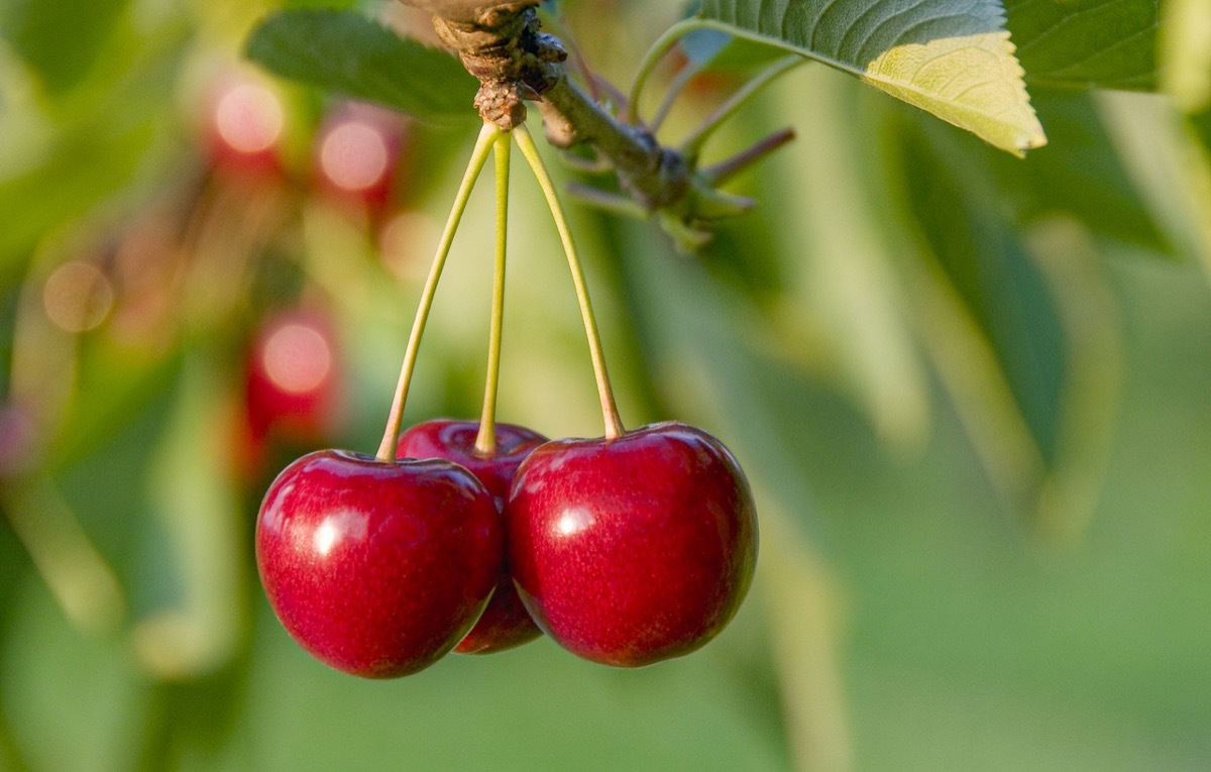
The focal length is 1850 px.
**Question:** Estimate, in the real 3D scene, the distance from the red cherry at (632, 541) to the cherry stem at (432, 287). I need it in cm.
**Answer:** Approx. 3.3 cm

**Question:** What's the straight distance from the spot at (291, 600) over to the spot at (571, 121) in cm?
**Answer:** Approx. 5.4 cm

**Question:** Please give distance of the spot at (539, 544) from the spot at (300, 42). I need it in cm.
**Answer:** Approx. 6.6 cm

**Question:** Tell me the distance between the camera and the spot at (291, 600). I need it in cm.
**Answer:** Approx. 17.8 cm

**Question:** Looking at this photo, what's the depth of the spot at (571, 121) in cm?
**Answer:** Approx. 18.2 cm

